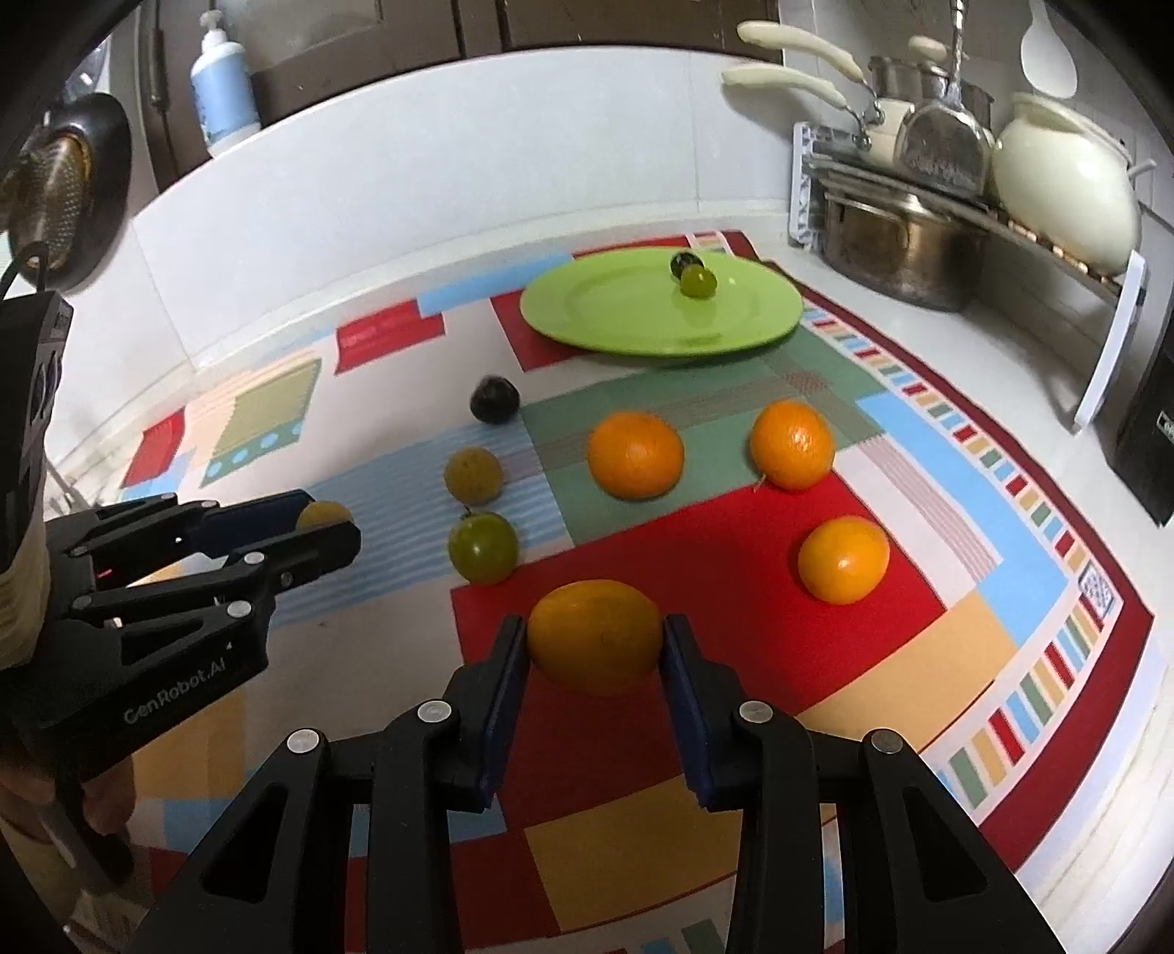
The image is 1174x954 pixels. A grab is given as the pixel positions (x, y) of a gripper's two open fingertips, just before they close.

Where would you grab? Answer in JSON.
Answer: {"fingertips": [[732, 454], [839, 476]]}

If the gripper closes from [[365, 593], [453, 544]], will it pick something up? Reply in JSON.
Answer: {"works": false, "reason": "finger_hits_object"}

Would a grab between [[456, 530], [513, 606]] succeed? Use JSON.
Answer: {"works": true}

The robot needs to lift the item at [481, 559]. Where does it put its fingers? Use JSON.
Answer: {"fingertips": [[435, 587], [544, 535]]}

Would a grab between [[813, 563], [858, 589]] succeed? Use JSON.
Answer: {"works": false, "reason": "too_narrow"}

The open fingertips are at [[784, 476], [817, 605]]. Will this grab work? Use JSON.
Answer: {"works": false, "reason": "blocked"}

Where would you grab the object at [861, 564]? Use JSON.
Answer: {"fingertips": [[779, 541], [892, 611]]}

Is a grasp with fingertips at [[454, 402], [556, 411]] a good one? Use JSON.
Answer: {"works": true}

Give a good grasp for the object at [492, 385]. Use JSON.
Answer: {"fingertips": [[456, 424], [539, 399]]}

